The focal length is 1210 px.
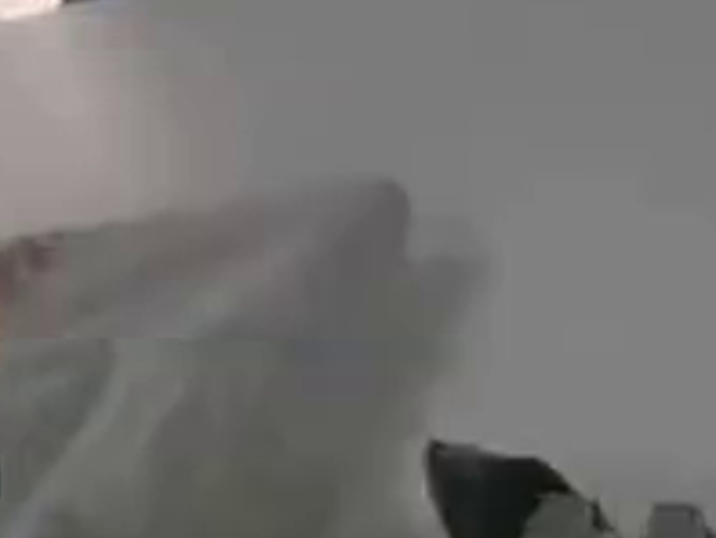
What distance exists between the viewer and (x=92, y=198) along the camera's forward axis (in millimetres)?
401

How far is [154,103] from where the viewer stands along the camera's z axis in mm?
456

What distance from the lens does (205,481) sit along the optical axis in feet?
0.850

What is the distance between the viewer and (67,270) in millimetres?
348

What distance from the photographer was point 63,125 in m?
0.468

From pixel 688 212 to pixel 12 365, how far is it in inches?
6.71

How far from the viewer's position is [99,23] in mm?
564

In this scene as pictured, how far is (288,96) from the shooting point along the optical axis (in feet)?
1.391

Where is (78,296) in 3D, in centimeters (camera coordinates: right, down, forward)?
(-8.0, 0.8, 33.5)

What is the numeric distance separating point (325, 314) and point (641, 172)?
8.8 cm

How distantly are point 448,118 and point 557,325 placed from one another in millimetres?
116

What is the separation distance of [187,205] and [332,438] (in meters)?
0.132

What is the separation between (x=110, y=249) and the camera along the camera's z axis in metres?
0.352

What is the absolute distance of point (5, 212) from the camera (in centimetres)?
41.4

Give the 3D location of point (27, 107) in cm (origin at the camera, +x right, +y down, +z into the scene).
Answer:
(-14.3, -6.9, 50.1)

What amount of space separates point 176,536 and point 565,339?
0.306 feet

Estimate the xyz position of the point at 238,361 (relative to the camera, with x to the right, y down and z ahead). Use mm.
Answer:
(-30, 22, 291)
